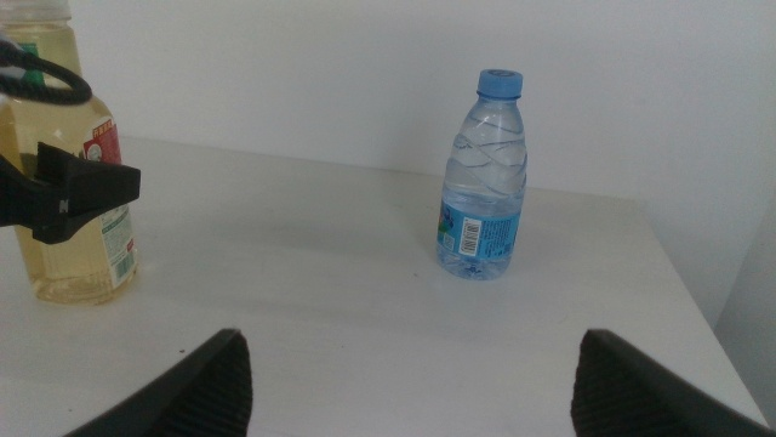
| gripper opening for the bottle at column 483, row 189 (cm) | 6.2 |
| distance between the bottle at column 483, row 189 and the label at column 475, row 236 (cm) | 4.0 |
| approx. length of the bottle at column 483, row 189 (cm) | 17.1 |
